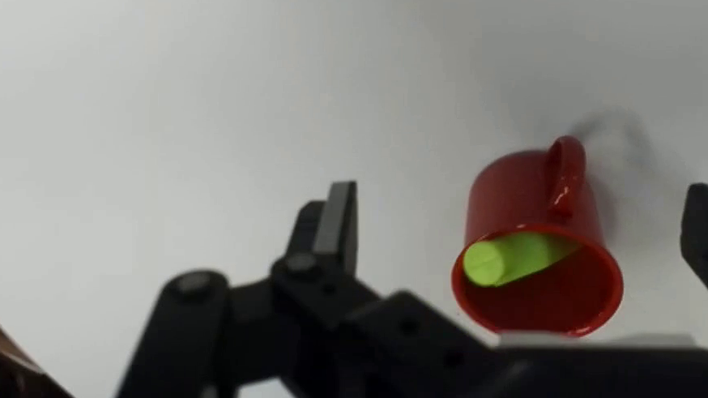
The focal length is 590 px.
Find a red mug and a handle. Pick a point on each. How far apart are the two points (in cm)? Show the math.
Red mug: at (531, 196), depth ~ 34.1 cm
Handle: at (564, 160), depth ~ 35.0 cm
Offset in the image plane ~ 2.9 cm
Depth offset = 35.0 - 34.1 = 0.9 cm
Straight-line distance = sqrt(offset in the image plane**2 + depth offset**2) = sqrt(2.9**2 + 0.9**2) = 3.0 cm
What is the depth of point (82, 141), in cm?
44.4
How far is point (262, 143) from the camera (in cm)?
41.8
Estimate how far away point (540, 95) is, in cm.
36.7
